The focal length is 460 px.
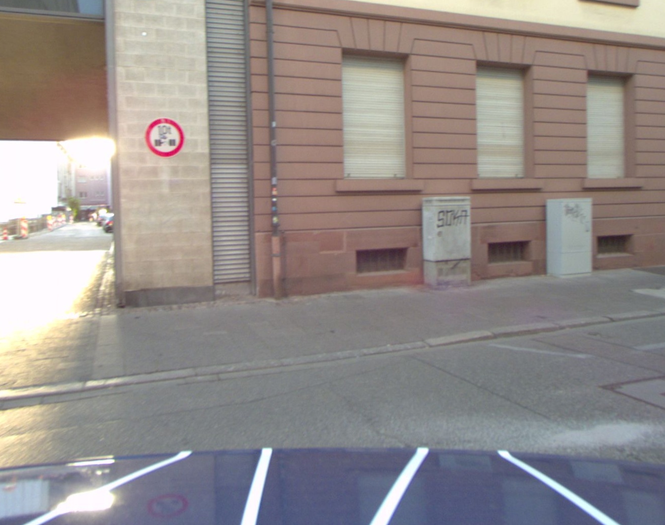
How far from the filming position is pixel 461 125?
27.4ft

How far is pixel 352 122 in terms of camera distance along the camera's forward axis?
7.69 metres

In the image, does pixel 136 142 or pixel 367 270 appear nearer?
pixel 136 142

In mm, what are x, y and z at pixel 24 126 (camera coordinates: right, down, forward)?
(-9352, -4095, 12403)

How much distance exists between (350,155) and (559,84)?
4533 mm

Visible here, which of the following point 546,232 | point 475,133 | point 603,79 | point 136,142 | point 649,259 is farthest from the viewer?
point 649,259

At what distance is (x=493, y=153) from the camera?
354 inches

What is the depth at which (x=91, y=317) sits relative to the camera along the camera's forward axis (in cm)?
646

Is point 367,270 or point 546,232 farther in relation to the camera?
point 546,232

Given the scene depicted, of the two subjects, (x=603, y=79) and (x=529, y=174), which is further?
(x=603, y=79)

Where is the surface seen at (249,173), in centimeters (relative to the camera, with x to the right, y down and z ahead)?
(-132, -137, 689)

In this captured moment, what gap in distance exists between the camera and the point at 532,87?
906cm

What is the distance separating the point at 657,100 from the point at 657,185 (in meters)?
1.75

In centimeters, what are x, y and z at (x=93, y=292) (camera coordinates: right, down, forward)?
(-472, 59, 852)

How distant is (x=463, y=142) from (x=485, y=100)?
1.07 metres

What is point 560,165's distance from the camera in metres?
9.39

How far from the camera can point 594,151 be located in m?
10.1

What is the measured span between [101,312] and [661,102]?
11.7 metres

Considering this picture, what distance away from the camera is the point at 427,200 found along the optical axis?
8222 millimetres

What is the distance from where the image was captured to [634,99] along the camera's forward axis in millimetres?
10251

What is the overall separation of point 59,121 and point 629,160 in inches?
559

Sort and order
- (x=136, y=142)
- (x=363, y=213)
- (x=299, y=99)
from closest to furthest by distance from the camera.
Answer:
(x=136, y=142)
(x=299, y=99)
(x=363, y=213)

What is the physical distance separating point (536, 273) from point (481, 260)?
4.20 ft
